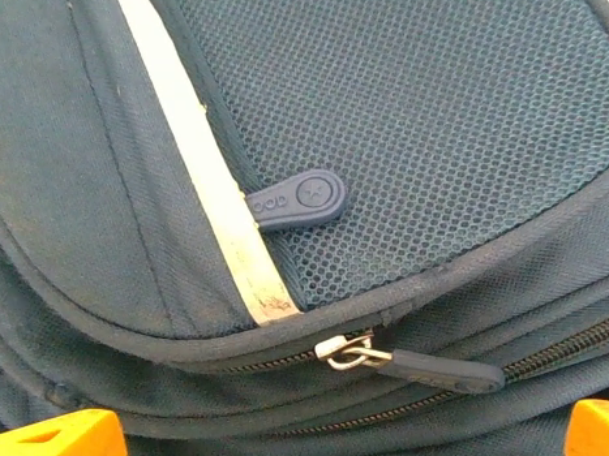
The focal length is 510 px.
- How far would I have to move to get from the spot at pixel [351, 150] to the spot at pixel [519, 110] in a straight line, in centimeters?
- 4 cm
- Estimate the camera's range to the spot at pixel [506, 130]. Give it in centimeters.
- 12 cm
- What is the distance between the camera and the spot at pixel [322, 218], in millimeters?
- 117 mm
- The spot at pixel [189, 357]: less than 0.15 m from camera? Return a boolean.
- true
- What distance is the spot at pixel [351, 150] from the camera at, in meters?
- 0.12 m
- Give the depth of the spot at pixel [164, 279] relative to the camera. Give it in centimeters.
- 13 cm
